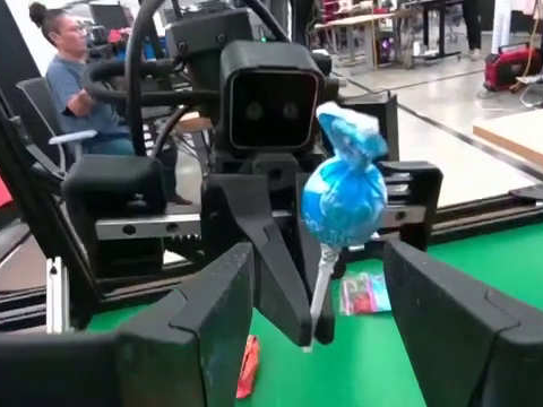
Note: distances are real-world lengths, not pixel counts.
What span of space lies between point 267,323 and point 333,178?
16.17 inches

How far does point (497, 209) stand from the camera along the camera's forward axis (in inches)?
22.03

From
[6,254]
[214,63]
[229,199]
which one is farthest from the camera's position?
[6,254]

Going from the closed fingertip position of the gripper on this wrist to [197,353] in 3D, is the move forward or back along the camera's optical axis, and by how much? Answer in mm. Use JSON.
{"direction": "back", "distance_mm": 48}

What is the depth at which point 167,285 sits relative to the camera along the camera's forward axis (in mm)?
553

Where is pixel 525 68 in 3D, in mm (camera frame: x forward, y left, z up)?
(3470, -2465, 1311)

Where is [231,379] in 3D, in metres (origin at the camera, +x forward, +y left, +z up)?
(0.082, 0.009, -0.039)

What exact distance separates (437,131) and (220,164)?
10.745ft

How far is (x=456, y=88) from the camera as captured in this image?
13.174 ft

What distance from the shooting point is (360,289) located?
0.47 metres

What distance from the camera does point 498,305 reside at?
6.5 cm

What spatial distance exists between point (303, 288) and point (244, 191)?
0.186ft

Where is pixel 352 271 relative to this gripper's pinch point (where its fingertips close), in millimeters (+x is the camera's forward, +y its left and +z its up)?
(409, -101, -78)

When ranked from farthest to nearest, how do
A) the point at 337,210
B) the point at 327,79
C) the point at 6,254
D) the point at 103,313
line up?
the point at 6,254
the point at 103,313
the point at 327,79
the point at 337,210

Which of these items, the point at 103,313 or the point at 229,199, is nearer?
the point at 229,199

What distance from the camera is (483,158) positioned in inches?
96.28

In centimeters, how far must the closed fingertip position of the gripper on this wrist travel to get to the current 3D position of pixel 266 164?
9.0

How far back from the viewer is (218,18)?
21.9 cm

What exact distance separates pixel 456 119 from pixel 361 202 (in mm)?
3532

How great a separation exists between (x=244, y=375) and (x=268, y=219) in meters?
0.29

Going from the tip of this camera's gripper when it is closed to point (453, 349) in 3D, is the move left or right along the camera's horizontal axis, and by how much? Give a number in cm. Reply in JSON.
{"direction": "right", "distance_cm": 2.2}

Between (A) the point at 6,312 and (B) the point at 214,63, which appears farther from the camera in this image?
(A) the point at 6,312

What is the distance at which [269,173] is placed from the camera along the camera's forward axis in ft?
0.63

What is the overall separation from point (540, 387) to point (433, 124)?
3.56 meters

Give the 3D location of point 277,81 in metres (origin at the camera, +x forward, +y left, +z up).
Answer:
(0.177, -0.003, 0.059)

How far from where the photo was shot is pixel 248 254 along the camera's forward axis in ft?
0.32
